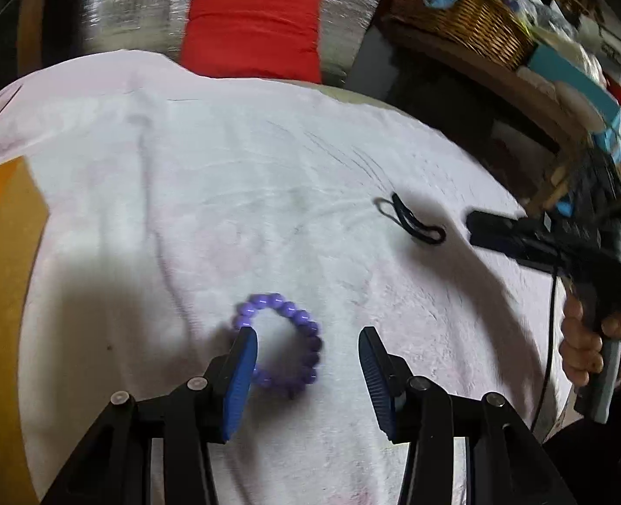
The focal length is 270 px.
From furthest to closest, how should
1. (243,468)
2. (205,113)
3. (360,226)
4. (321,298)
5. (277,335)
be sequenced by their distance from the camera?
(205,113), (360,226), (321,298), (277,335), (243,468)

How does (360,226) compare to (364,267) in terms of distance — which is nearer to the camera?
(364,267)

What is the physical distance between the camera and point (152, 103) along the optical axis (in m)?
0.296

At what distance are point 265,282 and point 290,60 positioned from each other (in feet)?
2.269

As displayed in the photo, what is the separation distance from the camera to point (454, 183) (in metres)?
0.362

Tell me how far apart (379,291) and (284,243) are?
0.248 ft

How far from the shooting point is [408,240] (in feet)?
0.751

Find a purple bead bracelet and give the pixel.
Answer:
[302, 317]

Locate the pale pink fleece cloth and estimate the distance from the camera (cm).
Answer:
[219, 163], 23.0 cm

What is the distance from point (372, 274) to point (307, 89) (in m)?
0.449

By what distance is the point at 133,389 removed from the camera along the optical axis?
10.4 cm

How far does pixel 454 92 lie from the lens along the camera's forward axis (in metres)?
0.760

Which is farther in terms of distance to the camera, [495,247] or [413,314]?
[495,247]

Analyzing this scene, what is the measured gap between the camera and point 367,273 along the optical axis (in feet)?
0.629

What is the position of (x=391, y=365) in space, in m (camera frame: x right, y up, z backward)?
(0.029, -0.040, -0.087)

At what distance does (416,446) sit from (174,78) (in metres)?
0.531

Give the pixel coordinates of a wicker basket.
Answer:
(471,20)

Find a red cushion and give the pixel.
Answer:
(254,33)

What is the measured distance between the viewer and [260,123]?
0.305 metres

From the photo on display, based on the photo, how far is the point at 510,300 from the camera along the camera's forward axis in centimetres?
22.9

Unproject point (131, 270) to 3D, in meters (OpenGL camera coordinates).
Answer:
(-0.117, -0.010, -0.146)
